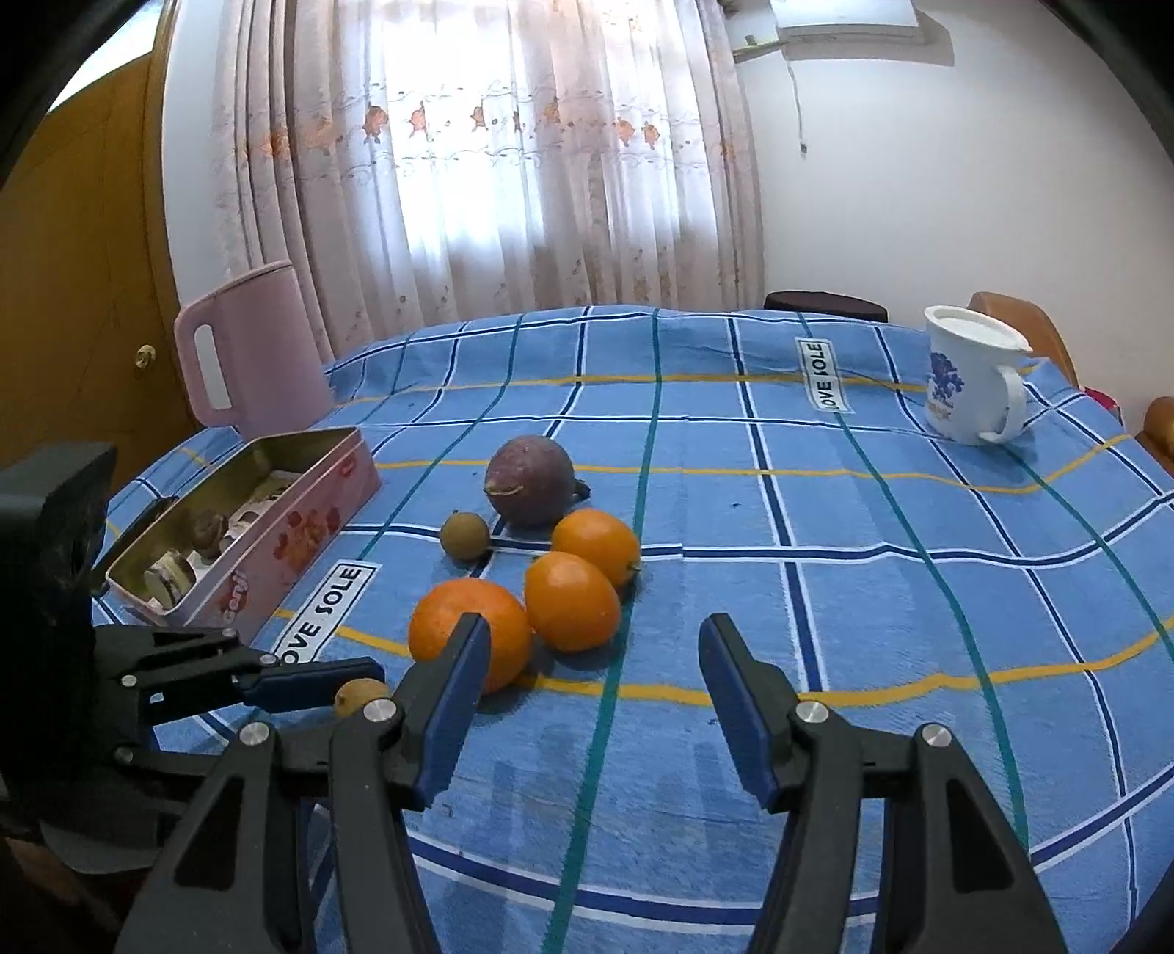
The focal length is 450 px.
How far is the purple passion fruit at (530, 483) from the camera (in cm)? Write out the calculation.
Physical span ≈ 4.8 cm
Endpoints: (493, 509), (569, 457)
Span in the image = sqrt((569 - 493)^2 + (509 - 457)^2) = 92 px
Depth = focal length * physical span / span in the image = 450 * 4.8 / 92 = 23.5 cm
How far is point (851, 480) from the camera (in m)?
0.246
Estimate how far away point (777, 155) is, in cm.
173.3
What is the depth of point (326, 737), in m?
0.066
